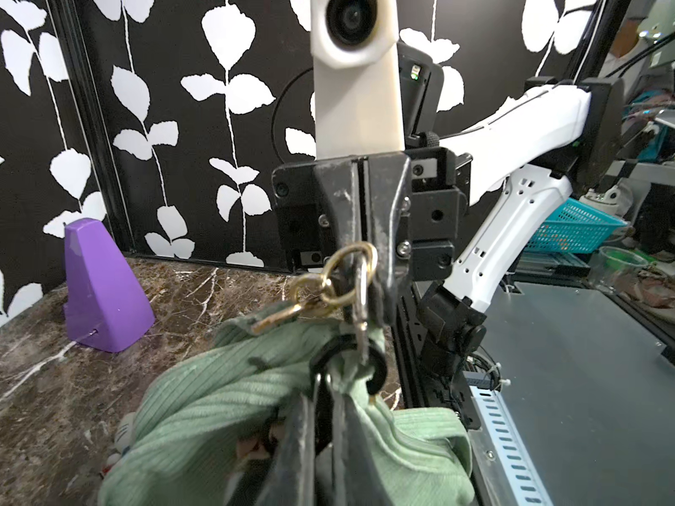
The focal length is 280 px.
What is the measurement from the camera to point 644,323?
67.9 centimetres

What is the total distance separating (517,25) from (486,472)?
0.695 meters

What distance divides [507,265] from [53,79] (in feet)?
2.884

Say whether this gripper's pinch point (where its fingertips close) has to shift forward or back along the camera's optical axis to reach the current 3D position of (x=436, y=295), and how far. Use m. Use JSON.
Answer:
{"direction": "forward", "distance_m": 0.327}

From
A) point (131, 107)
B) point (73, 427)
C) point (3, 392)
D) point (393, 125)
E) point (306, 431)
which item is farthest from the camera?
point (131, 107)

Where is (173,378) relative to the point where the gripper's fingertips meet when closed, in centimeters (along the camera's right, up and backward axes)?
(-5.3, 0.7, -0.1)

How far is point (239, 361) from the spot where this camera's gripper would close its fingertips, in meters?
0.032

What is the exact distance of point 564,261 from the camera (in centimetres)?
86.9

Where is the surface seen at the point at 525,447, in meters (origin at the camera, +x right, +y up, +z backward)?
(0.258, -0.251, -0.412)

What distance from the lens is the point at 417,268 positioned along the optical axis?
159 millimetres

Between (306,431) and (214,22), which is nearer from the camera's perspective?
(306,431)

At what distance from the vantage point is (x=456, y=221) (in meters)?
0.155

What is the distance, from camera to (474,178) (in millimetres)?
280

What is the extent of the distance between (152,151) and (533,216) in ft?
2.547

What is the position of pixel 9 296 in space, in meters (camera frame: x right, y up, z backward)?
(-0.612, -0.076, -0.501)

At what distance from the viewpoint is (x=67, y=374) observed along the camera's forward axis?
420mm

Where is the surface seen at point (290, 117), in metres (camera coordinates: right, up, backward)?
(-0.105, 0.284, -0.621)

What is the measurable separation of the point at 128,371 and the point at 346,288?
507 millimetres

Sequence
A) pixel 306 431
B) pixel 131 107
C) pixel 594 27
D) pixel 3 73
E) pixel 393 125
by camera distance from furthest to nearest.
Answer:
pixel 131 107
pixel 594 27
pixel 3 73
pixel 393 125
pixel 306 431

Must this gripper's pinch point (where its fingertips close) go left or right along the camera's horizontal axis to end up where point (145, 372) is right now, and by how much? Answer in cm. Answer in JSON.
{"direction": "left", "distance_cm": 29.8}

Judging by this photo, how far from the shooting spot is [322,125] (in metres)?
0.149

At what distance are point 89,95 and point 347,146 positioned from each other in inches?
29.81

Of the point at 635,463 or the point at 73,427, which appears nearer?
the point at 73,427

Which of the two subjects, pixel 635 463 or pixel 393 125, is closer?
pixel 393 125

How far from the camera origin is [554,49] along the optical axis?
552mm

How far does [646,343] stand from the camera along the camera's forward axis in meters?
0.624

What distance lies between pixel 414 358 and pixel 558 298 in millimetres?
470
